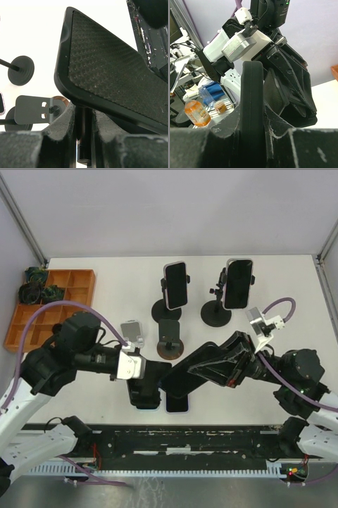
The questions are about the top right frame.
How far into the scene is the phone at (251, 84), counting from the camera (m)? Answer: Approximately 0.099 m
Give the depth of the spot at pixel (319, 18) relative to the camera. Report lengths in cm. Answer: Approximately 66.3 cm
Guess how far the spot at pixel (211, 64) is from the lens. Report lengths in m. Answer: Approximately 0.525 m
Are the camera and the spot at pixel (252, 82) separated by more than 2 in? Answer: Yes
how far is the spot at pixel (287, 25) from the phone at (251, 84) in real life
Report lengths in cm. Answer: Approximately 66.9 cm
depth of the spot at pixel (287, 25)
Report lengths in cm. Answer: Approximately 69.2 cm
